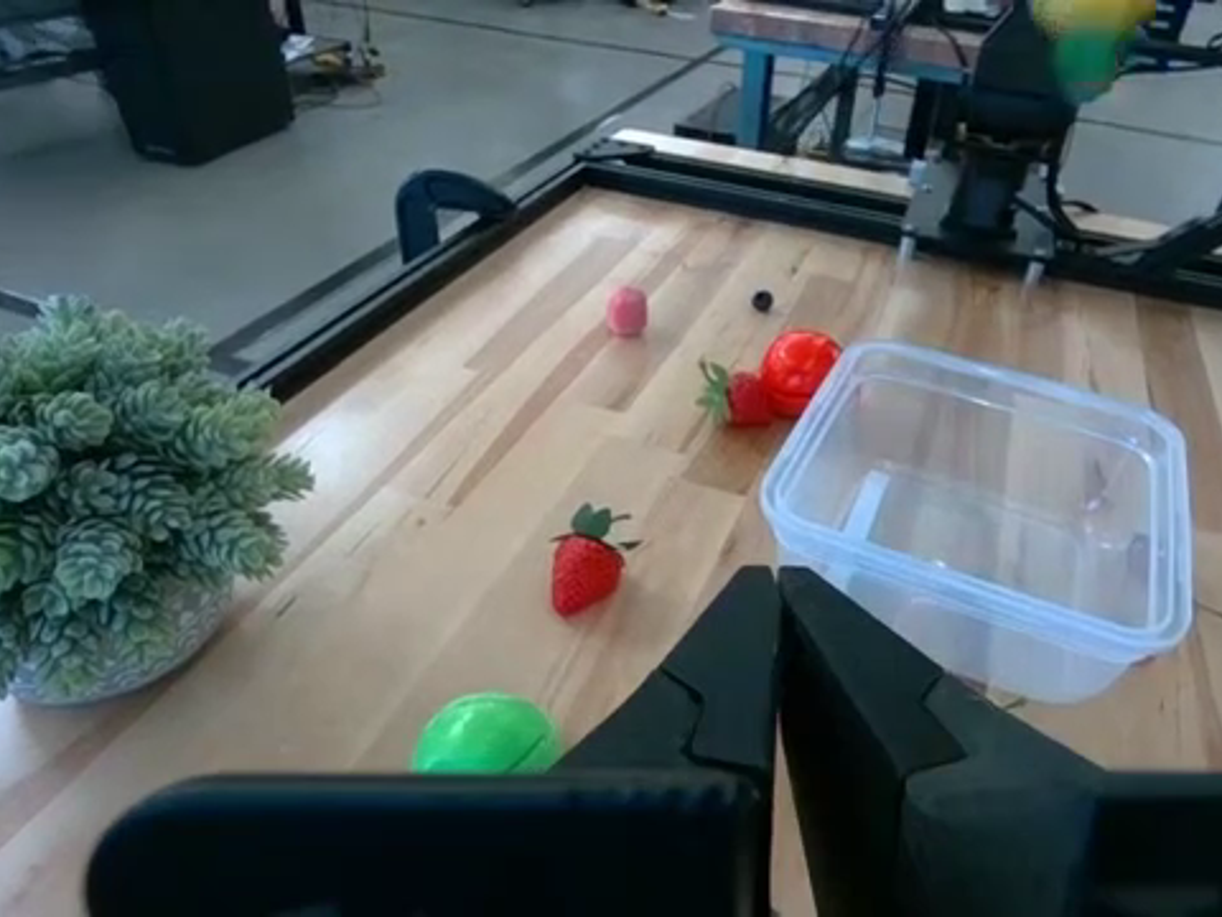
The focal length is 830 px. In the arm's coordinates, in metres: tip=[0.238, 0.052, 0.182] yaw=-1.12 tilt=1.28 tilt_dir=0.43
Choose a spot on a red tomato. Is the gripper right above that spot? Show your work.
Red tomato: at (798, 370)
Going straight down, the gripper lands: below the image
Error right in the image: about 0.047 m
Error up in the image: about 0.345 m
Image right, in the arm's axes = (cos(yaw), sin(yaw)) = (cos(-1.12), sin(-1.12)) = (0.436, -0.900)
Image up, in the arm's axes = (-sin(yaw), cos(yaw)) = (0.900, 0.436)
Move = error right * image right + error up * image up = 0.047 * (0.436, -0.900) + 0.345 * (0.900, 0.436) = (0.331, 0.108) m
New position = tip + move = (0.238, 0.052) + (0.331, 0.108) = (0.569, 0.160) m
Length of the move = sqrt(0.331^2 + 0.108^2) = 0.348 m
Lined up (within 0.02 m)? 0.348 >= 0.02, so no
